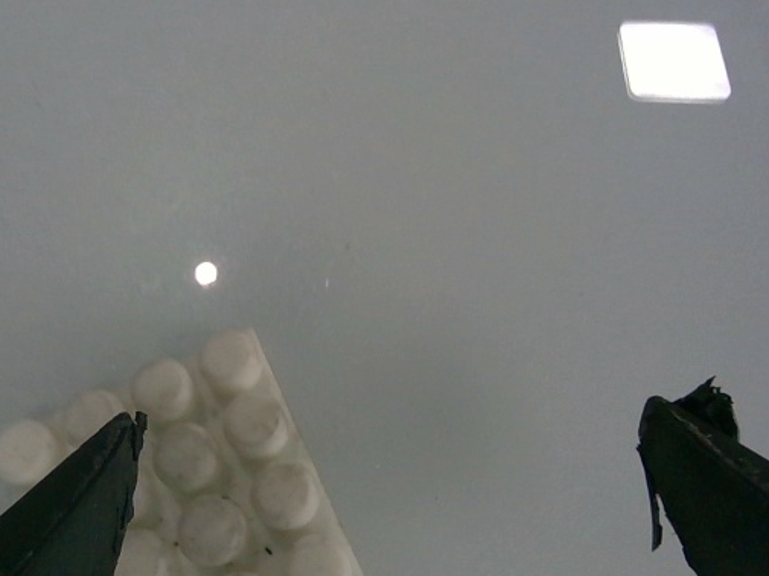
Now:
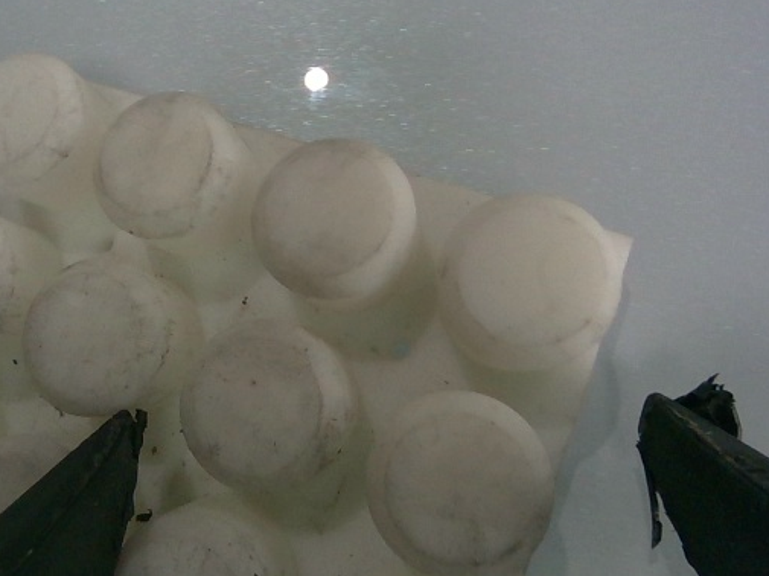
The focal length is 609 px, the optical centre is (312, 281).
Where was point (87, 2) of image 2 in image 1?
[33, 331]
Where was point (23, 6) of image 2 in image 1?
[0, 333]
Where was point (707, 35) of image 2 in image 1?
[289, 347]
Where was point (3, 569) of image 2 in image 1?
on the gripper
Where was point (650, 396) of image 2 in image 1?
on the gripper
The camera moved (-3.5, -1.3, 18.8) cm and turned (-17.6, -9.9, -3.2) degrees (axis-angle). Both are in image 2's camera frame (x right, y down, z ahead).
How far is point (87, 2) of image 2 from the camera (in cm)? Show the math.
In image 1: (33, 331)
Lens distortion: small
With the camera's turn undone = (33, 331) rotated by (17.6, 9.9, 3.2) degrees = (150, 131)
Parallax in y = 131 - 2 = 129 px
Pixels from centre = 131 - 281 = -150 px
Depth = (focal length * move down - pixels from centre * move ahead) / parallax = (609 * (-1.3) - (-150) * 18.8) / 129 = (-791.7 - (-2820)) / 129 = 2028.3 / 129 = 15.7 cm
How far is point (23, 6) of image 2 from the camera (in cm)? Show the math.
In image 1: (0, 333)
Lens distortion: small
With the camera's turn undone = (0, 333) rotated by (17.6, 9.9, 3.2) degrees = (121, 132)
Parallax in y = 132 - 6 = 126 px
Pixels from centre = 132 - 281 = -149 px
Depth = (focal length * move down - pixels from centre * move ahead) / parallax = (609 * (-1.3) - (-149) * 18.8) / 126 = (-791.7 - (-2801.2)) / 126 = 2009.5 / 126 = 15.9 cm
